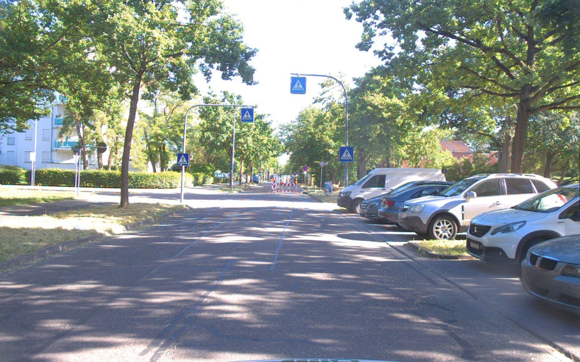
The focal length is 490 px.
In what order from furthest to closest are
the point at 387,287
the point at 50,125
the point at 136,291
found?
the point at 50,125
the point at 387,287
the point at 136,291

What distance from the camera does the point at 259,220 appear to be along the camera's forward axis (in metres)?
16.9

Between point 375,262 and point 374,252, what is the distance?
1.27 metres

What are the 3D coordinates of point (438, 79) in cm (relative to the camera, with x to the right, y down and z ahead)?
(627, -409, 2124)

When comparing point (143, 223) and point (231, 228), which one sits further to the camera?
point (143, 223)

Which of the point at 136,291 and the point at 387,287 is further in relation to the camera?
the point at 387,287

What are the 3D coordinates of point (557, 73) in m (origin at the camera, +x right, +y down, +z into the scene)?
(9.33, -3.56, 17.34)

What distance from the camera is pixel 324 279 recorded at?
7310 millimetres

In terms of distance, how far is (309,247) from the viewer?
10677 mm

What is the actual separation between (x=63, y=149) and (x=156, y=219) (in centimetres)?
4963

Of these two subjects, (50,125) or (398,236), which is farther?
(50,125)

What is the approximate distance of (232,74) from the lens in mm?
18930

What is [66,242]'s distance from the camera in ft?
35.6

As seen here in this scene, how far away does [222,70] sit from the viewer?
19.1 metres

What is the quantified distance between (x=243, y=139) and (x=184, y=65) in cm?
3512

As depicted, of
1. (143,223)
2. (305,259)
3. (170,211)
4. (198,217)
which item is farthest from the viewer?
(170,211)

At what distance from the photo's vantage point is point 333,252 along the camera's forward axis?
1009 centimetres

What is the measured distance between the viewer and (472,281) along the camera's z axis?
7.49m

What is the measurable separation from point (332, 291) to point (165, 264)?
11.4 ft

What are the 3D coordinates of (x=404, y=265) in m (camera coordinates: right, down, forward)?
(2.01, 1.52, 8.94)

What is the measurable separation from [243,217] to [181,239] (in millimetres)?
6601

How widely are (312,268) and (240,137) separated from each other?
50420 millimetres

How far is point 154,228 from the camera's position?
588 inches
